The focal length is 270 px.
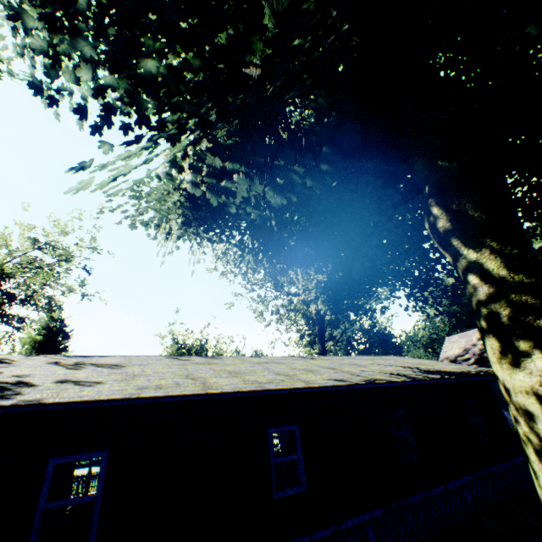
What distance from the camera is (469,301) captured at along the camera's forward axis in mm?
5457

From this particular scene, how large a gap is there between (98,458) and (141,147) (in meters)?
57.9

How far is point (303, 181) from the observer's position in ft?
26.2

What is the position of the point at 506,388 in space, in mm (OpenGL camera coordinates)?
(4110, -2044, -4723)

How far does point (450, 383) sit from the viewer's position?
41.2 feet

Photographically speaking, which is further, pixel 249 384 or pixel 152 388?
pixel 249 384

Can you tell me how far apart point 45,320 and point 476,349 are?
1872 inches

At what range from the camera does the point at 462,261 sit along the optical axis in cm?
548

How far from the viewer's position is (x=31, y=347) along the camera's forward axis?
83.7 ft

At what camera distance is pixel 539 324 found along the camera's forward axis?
4.30 meters

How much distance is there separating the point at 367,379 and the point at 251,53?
9205mm

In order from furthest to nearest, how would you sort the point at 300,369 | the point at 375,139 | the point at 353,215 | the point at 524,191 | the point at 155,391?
the point at 524,191 → the point at 300,369 → the point at 353,215 → the point at 375,139 → the point at 155,391

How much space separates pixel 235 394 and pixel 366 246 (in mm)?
7678

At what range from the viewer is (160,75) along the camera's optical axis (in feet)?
13.9

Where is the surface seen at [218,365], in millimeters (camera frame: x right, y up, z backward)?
(-2005, -3577, -10266)

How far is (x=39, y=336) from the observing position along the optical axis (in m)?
24.7

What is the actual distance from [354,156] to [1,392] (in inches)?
387

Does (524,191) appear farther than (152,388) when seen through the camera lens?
Yes

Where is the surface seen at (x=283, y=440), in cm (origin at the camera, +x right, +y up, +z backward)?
(54, -752, -1200)

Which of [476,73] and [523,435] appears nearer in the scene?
[523,435]

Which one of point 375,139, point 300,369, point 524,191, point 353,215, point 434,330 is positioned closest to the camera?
point 375,139

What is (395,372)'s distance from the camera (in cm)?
1124

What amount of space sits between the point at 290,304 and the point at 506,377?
30.8m
